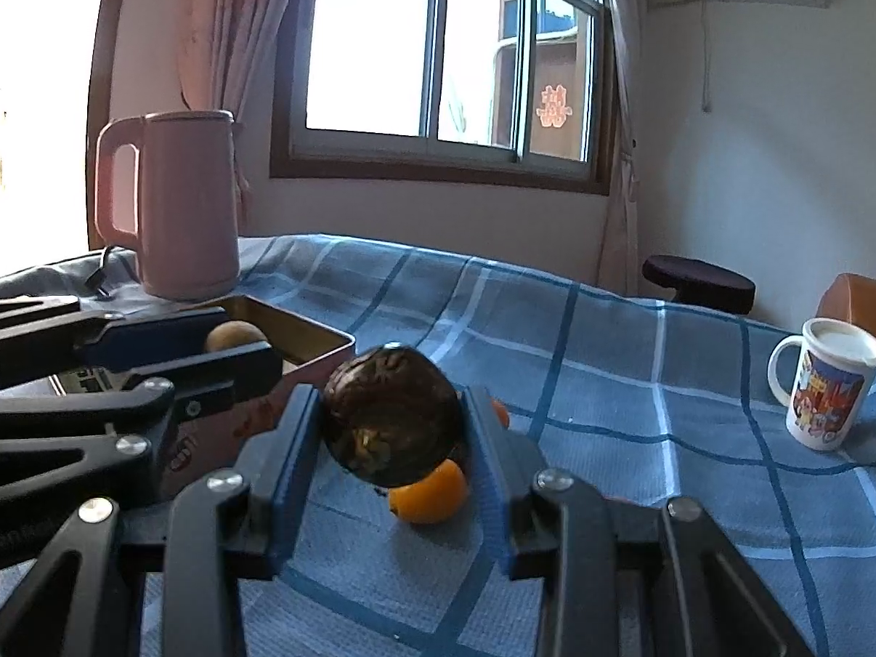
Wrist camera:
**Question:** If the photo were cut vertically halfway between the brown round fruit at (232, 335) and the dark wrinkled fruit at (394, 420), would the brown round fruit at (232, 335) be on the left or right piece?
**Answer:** left

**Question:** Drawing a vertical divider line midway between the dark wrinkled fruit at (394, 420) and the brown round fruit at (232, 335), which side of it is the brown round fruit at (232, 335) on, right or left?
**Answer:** left

